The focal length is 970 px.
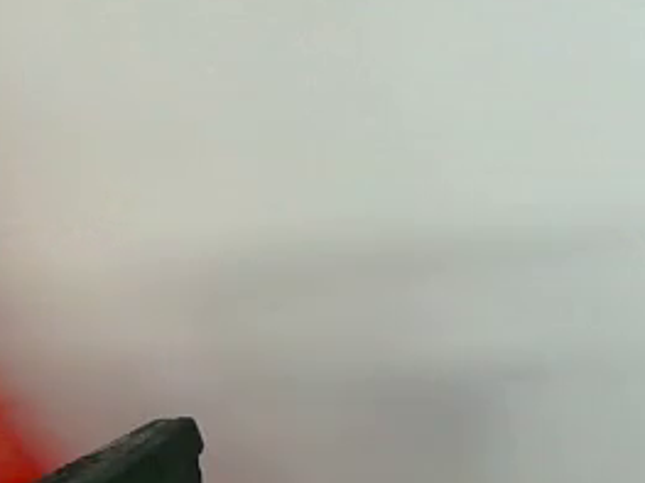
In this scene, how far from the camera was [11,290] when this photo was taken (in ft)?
0.924

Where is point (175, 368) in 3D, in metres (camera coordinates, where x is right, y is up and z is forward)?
(-0.041, -0.037, 0.284)

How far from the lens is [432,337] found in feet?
0.983

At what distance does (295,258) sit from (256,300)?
1.8 centimetres

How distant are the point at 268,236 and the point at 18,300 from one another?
7.1 cm

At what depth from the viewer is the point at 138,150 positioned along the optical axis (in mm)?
297

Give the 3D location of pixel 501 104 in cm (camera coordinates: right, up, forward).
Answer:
(6.0, 4.6, 32.2)

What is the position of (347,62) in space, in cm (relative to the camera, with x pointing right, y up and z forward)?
(0.9, 5.6, 31.6)

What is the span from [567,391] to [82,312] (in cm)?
14.9

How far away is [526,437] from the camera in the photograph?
29.7cm

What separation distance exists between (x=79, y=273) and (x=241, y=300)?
45mm

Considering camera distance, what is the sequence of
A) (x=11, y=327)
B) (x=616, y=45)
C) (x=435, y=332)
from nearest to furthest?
(x=11, y=327) → (x=435, y=332) → (x=616, y=45)

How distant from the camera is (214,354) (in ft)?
0.941

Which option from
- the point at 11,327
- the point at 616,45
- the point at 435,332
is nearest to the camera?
the point at 11,327

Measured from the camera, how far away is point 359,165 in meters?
0.308

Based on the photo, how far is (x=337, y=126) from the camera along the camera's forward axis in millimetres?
310

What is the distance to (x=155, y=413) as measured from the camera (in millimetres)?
280

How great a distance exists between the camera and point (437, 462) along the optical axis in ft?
0.953

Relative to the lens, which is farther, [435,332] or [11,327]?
[435,332]

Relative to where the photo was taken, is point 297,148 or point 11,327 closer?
point 11,327

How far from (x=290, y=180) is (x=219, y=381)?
0.213 ft

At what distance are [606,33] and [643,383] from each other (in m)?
0.124
